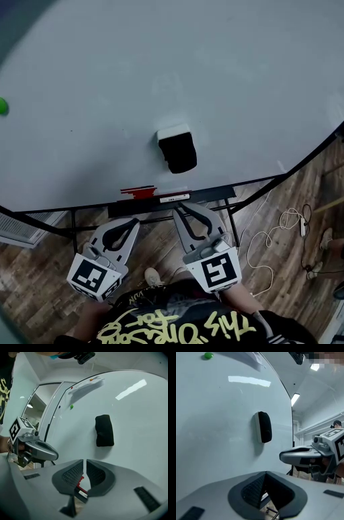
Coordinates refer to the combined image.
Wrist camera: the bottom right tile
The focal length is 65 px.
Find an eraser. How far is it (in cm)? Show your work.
Location: (263, 427)
Endpoints: (261, 411), (265, 443)
Span in pixels = √((265 − 261)² + (443 − 411)²) = 32 px
True span ≈ 10.4 cm
Distance from the camera = focal length × true span ÷ span in pixels = 65 × 10.4 ÷ 32 = 21.1 cm
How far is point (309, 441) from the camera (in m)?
2.886
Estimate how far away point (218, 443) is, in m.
0.125
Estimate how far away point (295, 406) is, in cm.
288.1
